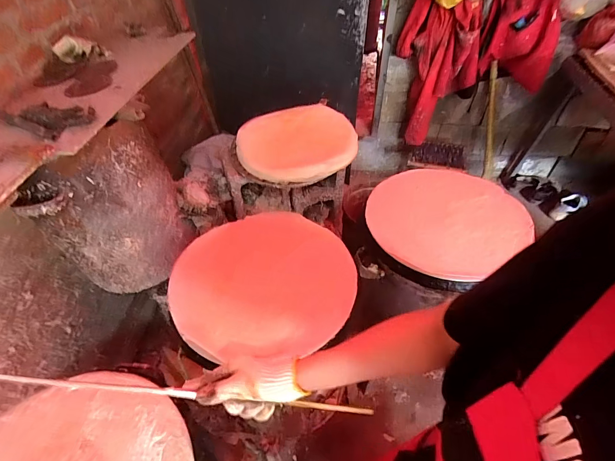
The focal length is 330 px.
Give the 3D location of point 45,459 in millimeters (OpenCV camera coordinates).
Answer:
(-385, 338, 487)

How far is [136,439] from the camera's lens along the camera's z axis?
0.496 meters

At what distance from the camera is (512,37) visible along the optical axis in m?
1.588

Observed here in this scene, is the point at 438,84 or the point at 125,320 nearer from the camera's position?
the point at 125,320

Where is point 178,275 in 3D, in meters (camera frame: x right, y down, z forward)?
(-0.270, 0.093, 0.693)

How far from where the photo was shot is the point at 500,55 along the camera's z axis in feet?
5.652

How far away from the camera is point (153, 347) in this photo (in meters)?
1.473

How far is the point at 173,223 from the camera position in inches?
40.54

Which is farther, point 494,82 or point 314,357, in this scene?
point 494,82

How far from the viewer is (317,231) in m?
0.791

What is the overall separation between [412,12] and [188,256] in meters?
1.793

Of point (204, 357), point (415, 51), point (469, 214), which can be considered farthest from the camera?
point (415, 51)

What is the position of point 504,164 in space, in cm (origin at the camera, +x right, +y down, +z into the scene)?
(133.3, -44.5, 224.2)

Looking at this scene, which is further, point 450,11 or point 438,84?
point 438,84

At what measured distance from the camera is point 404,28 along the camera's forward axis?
6.091ft

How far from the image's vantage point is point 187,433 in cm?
50.5

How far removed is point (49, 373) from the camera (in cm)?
109.1

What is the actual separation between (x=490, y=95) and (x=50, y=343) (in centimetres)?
239.0

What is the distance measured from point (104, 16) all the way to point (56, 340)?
45.29 inches

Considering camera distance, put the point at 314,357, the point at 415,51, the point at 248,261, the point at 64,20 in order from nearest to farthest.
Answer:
the point at 314,357, the point at 248,261, the point at 64,20, the point at 415,51

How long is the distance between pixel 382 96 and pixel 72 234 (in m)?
1.837

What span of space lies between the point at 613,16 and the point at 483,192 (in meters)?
1.484

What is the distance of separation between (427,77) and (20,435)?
2.068 meters
